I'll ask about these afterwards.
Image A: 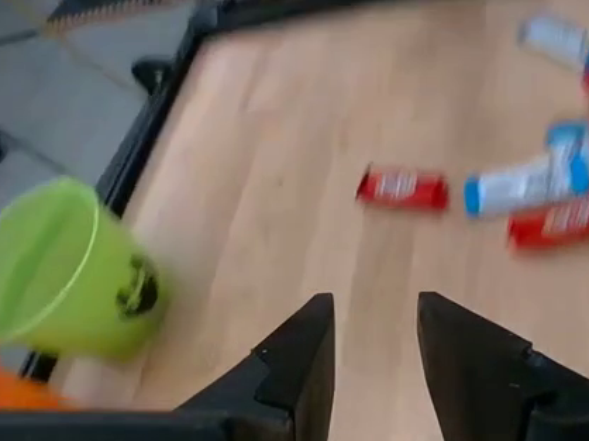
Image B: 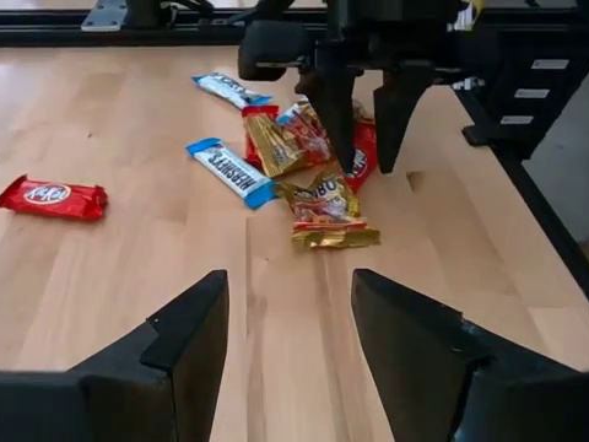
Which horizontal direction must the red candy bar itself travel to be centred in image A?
Left

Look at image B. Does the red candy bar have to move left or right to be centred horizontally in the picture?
Right

